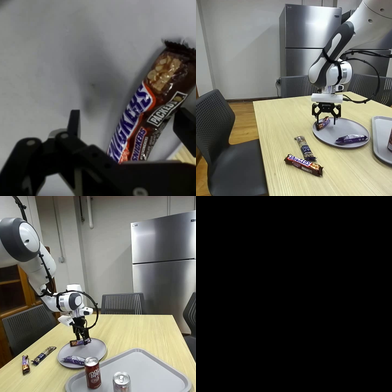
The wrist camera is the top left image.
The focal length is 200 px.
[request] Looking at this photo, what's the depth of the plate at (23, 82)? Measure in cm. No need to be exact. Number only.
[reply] 17
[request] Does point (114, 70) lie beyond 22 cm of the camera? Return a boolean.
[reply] False
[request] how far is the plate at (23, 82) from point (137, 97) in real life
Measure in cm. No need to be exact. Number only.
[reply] 10
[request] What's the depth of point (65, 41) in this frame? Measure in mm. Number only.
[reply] 158
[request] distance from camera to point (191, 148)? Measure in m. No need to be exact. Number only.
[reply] 0.14
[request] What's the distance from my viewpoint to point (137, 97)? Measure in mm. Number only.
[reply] 155
